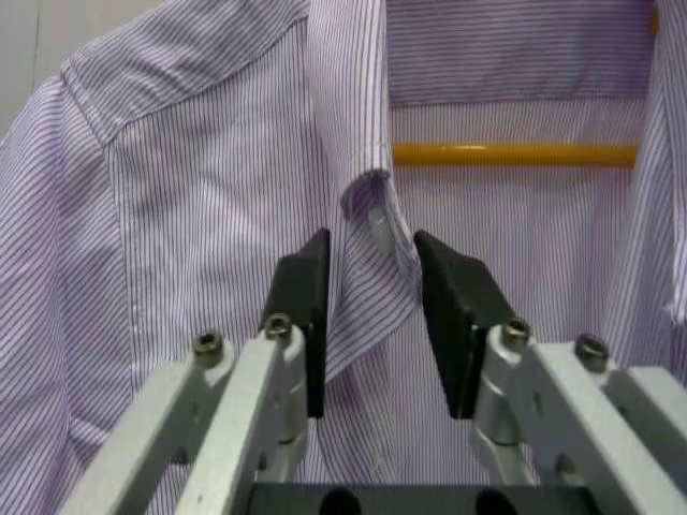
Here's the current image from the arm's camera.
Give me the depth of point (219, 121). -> 7.8 inches.
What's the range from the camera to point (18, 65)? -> 18.8 inches.
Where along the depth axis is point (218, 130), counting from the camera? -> 7.8 inches.
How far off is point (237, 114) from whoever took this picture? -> 7.8 inches.
